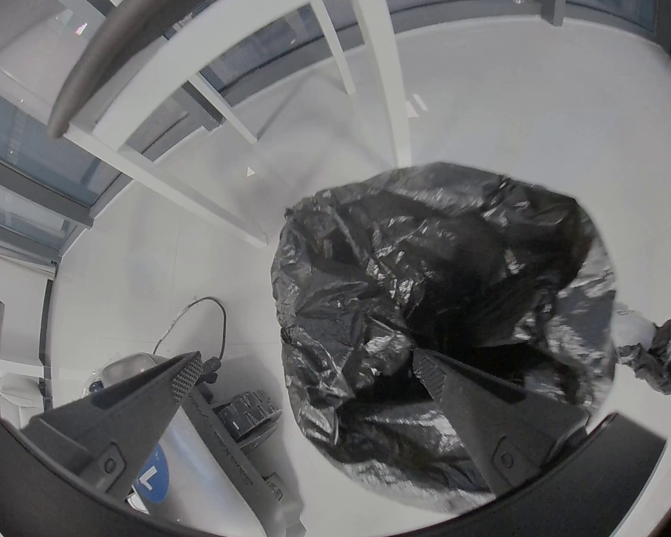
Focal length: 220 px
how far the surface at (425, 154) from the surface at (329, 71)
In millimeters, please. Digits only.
496
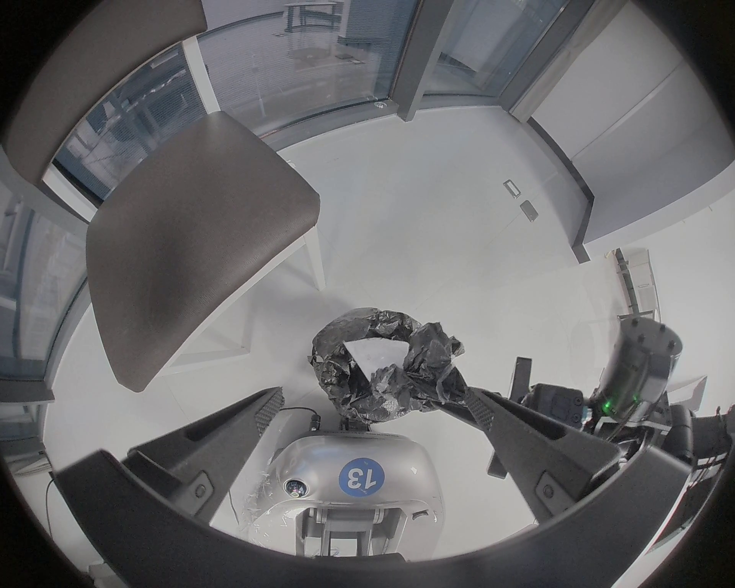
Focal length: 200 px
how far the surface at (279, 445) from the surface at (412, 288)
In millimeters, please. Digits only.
706
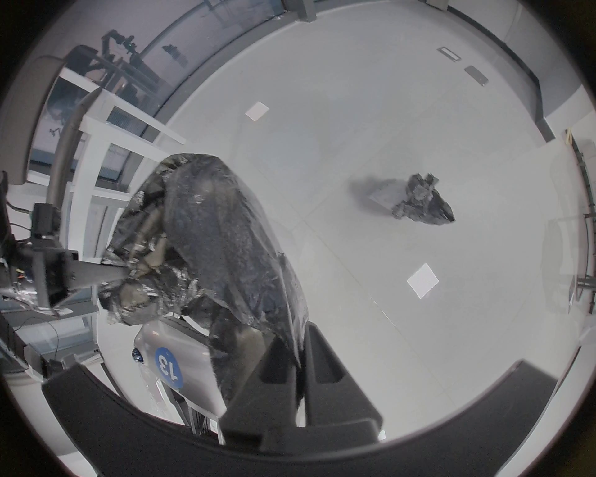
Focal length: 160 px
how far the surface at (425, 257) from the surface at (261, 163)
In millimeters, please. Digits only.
509
